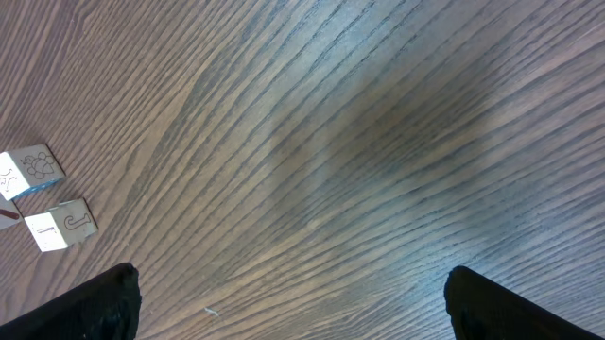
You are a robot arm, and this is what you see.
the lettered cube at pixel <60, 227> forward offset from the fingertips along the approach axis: 120 mm
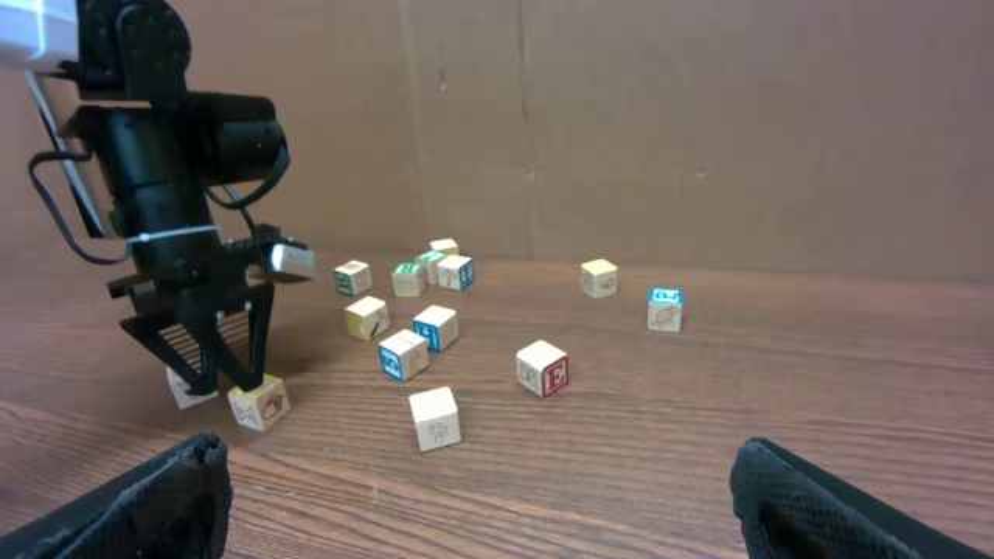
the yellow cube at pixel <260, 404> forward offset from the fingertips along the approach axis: 236 mm
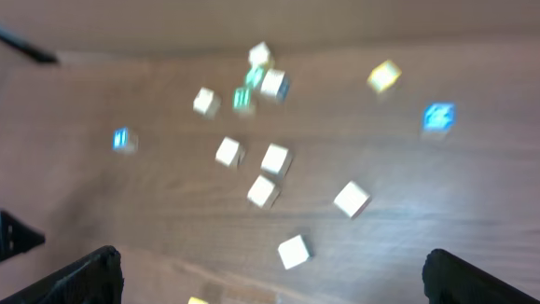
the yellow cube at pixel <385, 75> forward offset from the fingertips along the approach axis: 354 mm
